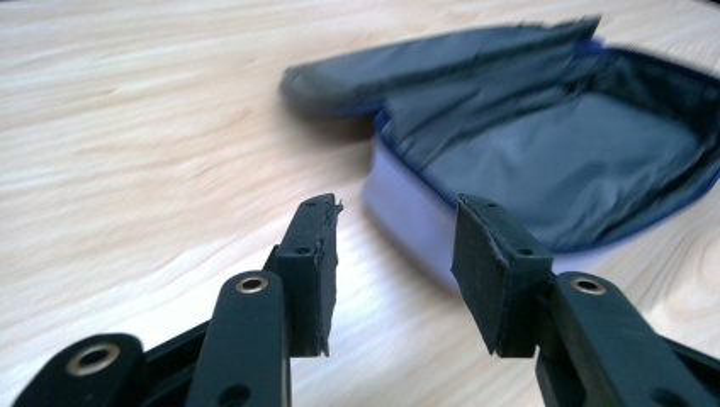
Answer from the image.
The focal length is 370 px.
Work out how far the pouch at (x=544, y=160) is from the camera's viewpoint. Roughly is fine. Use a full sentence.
The distance between the lens and the pouch at (x=544, y=160) is 22 centimeters.
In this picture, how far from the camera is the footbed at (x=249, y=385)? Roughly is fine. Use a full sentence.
I'd need a view that shows the footbed, and this one doesn't.
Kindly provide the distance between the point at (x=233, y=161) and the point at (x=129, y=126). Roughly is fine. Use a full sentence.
The point at (x=233, y=161) and the point at (x=129, y=126) are 7 centimeters apart.
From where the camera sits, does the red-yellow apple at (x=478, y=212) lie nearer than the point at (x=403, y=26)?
The camera can't see the red-yellow apple from here.
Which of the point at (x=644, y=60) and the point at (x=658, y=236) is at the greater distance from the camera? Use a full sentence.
Of the two, the point at (x=644, y=60) and the point at (x=658, y=236), the farther is the point at (x=644, y=60).
